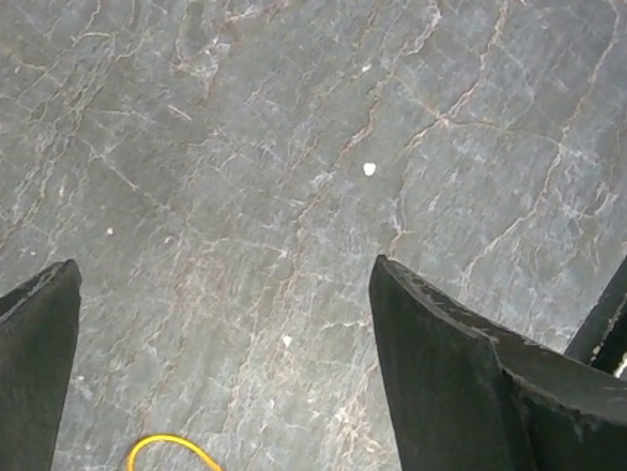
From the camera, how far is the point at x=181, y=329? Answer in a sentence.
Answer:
It's about 28.1 cm away.
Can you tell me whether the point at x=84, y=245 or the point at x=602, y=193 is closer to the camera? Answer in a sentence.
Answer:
The point at x=84, y=245 is nearer.
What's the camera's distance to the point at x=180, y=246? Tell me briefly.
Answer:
About 28.5 cm from the camera.
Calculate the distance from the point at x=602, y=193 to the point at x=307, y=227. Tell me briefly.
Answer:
Best guess: 19.5 cm.
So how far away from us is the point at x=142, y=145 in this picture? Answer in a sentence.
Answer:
The point at x=142, y=145 sits about 28.3 cm away.
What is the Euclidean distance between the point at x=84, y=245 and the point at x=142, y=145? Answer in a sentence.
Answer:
I get 5.3 cm.
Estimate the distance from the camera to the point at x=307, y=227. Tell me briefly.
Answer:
31.3 cm or so.
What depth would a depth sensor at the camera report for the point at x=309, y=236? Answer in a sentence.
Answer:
That's 31.3 cm.
